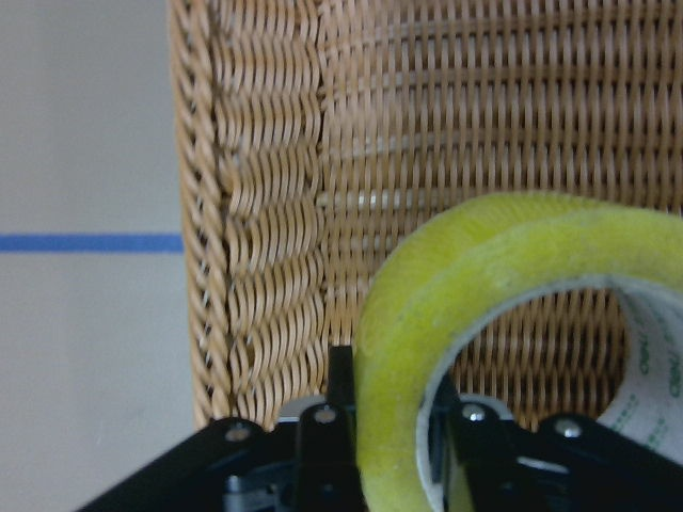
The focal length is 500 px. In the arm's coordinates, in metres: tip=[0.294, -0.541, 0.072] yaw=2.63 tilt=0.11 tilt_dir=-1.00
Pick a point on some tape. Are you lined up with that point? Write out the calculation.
Tape: pixel (498, 251)
Spot straight below the gripper: (386, 376)
Error right in the picture ≈ 0.028 m
Error up in the picture ≈ 0.047 m
Picture right, in the arm's axes = (cos(yaw), sin(yaw)) = (cos(2.63), sin(2.63)) = (-0.872, 0.490)
Picture up, in the arm's axes = (-sin(yaw), cos(yaw)) = (-0.490, -0.872)
Move = error right × picture right + error up × picture up = 0.028 × (-0.872, 0.490) + 0.047 × (-0.490, -0.872) = (-0.047, -0.027) m
Goal = tip + move = (0.294, -0.541) + (-0.047, -0.027) = (0.247, -0.568) m
Distance to move = √((-0.047)² + (-0.027)²) = 0.054 m
Lined up (within 0.02 m)? 0.054 ≥ 0.02, so no
